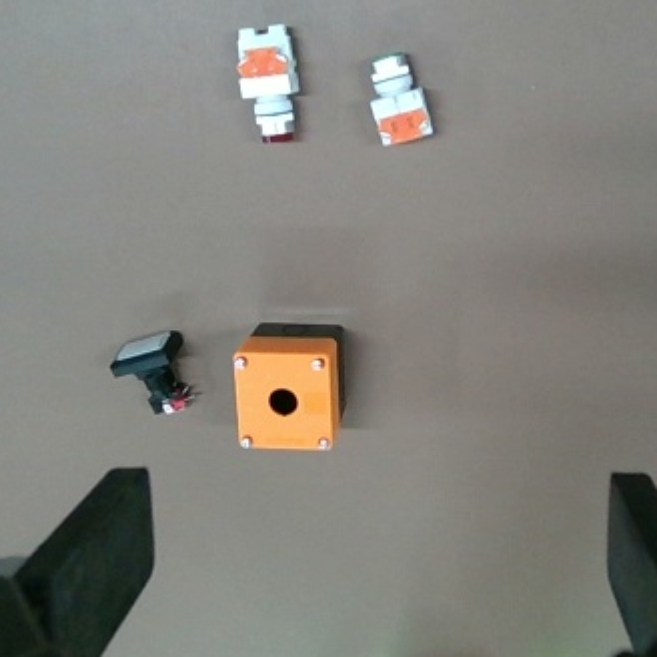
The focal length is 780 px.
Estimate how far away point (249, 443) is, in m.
0.58
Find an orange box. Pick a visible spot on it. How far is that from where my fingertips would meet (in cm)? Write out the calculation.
Where the fingertips would meet: at (380, 516), depth ~ 16.4 cm
Orange box: at (291, 399), depth ~ 58.6 cm
Ahead = object depth - fingertip depth = 58.6 - 16.4 = 42.2 cm
Right of the fingertips ~ -9.3 cm
Down from the fingertips ~ 7.1 cm
Total distance = sqrt(ahead**2 + right**2 + down**2) = sqrt(42.2**2 + (-9.3)**2 + 7.1**2) = 43.8 cm
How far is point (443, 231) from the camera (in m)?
0.60
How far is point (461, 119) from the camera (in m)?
0.58
